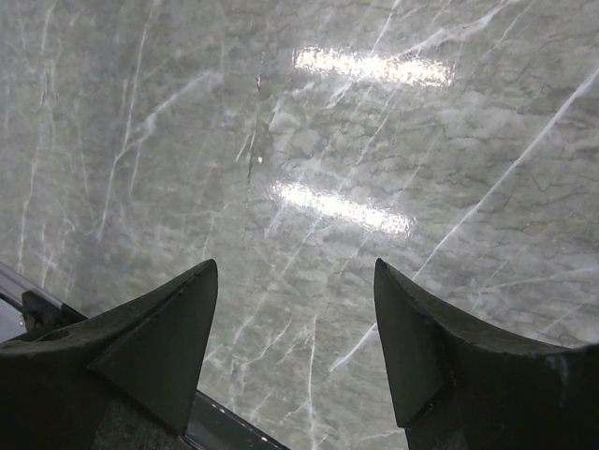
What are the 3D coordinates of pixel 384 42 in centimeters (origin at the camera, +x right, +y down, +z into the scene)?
(4.6, -10.7, 21.6)

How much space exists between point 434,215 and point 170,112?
0.756ft

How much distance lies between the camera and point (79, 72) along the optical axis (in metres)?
0.358

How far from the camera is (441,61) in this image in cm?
20.4

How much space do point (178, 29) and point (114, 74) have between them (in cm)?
9.0

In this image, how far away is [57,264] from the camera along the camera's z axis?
18.40 inches

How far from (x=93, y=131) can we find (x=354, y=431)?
371 mm

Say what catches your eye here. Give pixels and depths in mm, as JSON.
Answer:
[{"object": "bench", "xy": [282, 141], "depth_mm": 266}]

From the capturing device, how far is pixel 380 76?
0.222m

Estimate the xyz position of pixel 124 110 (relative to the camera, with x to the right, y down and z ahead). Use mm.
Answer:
(-169, -105, 339)

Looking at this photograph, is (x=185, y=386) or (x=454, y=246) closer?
(x=185, y=386)

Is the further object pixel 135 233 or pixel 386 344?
pixel 135 233

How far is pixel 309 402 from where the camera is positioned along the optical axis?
0.312m

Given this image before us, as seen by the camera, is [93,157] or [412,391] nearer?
[412,391]

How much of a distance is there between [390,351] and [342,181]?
15.1 centimetres

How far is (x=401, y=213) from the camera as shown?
0.235 m

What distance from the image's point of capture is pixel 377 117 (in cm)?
22.8

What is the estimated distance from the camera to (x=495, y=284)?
0.218 metres
